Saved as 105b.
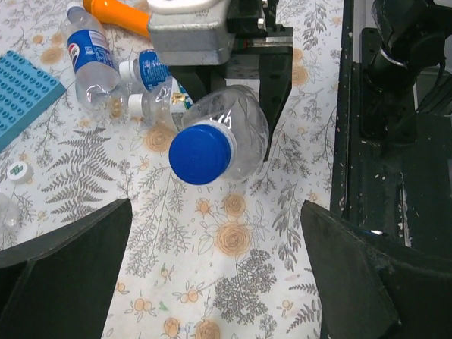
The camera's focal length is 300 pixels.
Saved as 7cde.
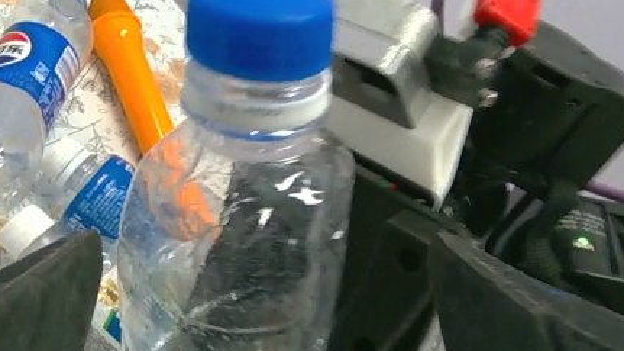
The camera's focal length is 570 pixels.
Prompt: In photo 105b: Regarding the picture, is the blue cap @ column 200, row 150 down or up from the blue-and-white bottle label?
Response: Down.

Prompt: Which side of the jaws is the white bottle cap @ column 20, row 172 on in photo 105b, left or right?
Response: Left.

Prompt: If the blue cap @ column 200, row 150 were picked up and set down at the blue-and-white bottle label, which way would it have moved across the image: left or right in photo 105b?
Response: Left.

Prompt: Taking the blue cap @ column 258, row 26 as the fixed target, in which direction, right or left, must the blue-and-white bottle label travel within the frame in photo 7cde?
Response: Right.

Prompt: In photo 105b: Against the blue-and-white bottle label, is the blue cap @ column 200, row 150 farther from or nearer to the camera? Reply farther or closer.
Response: Closer.

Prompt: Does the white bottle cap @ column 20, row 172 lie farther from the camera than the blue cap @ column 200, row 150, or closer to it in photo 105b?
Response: Farther.

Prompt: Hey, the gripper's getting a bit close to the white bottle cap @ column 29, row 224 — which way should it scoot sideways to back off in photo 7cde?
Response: Right.

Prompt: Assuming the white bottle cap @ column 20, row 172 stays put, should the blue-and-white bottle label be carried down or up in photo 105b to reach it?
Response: Down.

